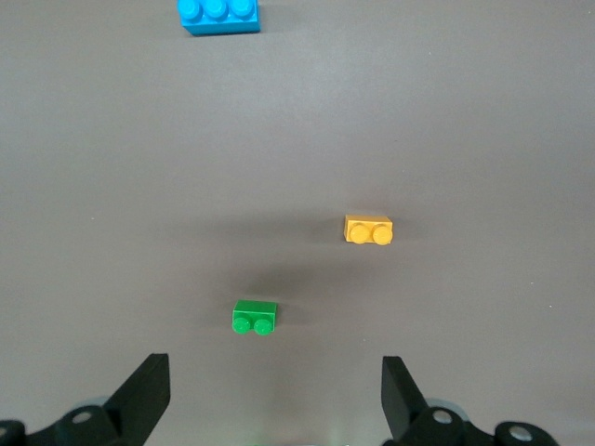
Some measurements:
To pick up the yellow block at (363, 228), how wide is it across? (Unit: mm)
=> ~38 millimetres.
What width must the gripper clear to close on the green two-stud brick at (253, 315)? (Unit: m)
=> ~0.063 metres.
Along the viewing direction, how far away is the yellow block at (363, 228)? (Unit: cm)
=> ~49.1 centimetres.
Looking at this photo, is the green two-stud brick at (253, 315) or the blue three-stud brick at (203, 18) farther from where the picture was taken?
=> The green two-stud brick.
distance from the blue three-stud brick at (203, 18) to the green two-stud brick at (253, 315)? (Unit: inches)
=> ~15.8 inches.
